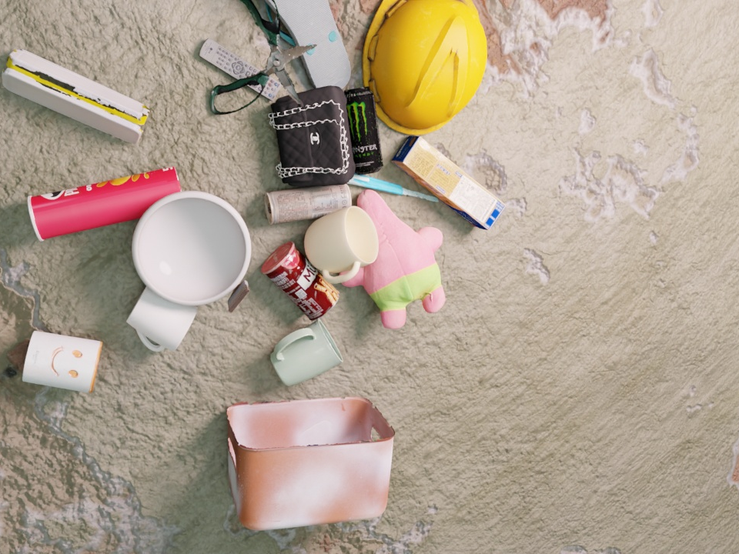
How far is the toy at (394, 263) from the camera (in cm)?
119.4
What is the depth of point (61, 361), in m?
1.061
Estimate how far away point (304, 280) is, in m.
1.135
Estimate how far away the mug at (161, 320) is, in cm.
113.4
